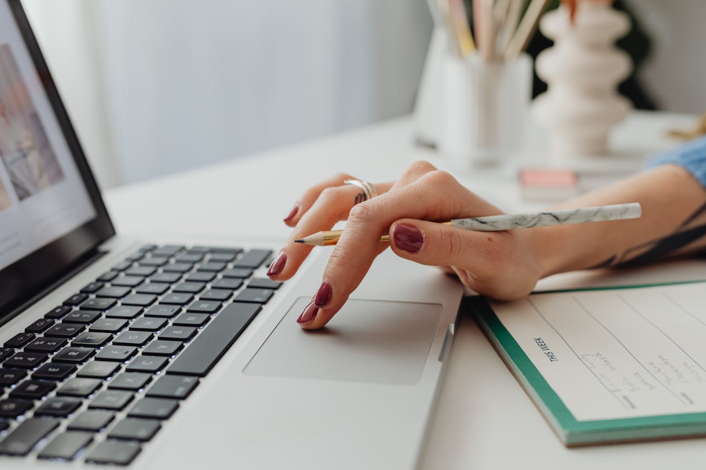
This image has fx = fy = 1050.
Q: The white pencil cup near x=484, y=108 vs the marble patterned pencil near x=514, y=222, which is nearer the lens?
a. the white pencil cup b. the marble patterned pencil
A: b
Q: Quick check: width of the marble patterned pencil near x=514, y=222? Give it in millimeters. No need to be exact.
A: 7 millimetres
Q: The marble patterned pencil near x=514, y=222 to the white pencil cup near x=484, y=108, how far?
a. 337 millimetres b. 741 millimetres
A: a
